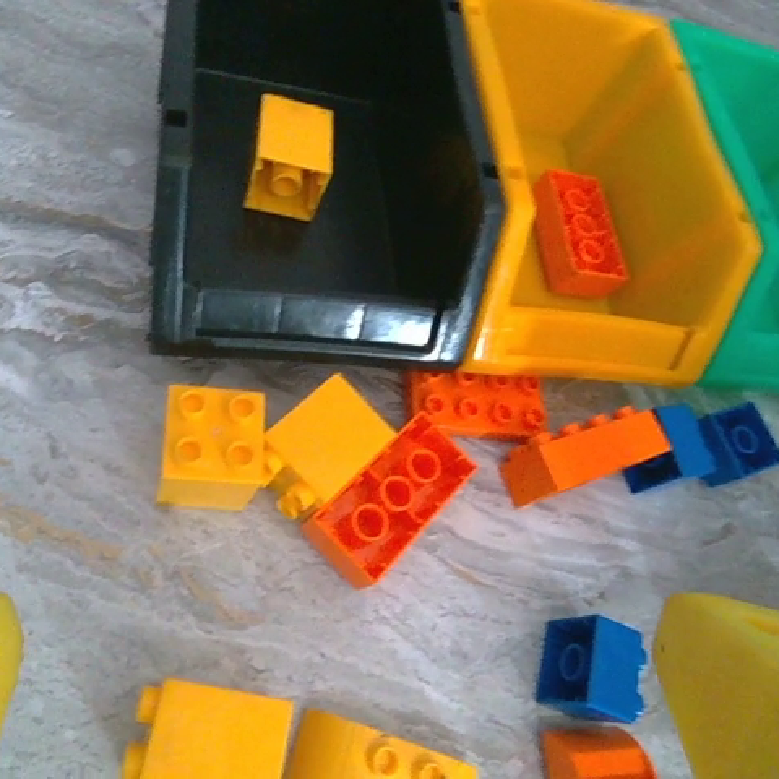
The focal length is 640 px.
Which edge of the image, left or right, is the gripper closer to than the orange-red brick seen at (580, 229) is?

Left

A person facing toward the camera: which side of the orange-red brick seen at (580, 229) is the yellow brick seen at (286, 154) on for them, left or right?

Right

